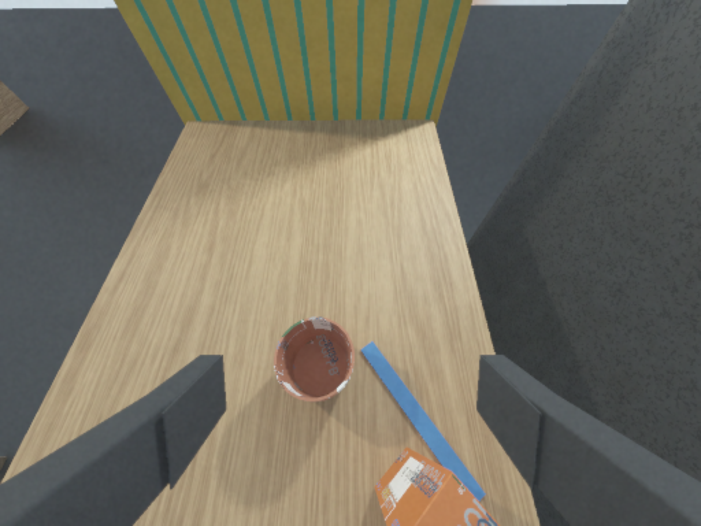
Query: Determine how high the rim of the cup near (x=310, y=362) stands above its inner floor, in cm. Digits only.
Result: 6.2
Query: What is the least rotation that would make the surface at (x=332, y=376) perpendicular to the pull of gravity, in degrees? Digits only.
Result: 0
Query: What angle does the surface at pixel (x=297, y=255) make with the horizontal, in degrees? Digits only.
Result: 0
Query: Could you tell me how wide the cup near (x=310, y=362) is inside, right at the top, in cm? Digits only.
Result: 8.0
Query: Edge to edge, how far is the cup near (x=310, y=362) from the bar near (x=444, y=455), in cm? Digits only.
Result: 1.9
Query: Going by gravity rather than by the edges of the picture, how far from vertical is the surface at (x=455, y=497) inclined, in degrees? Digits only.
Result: 90
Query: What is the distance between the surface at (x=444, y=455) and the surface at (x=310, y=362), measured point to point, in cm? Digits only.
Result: 18.3
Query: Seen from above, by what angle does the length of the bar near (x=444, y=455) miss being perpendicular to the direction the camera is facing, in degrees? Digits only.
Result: 55
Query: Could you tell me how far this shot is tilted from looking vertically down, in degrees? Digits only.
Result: 30
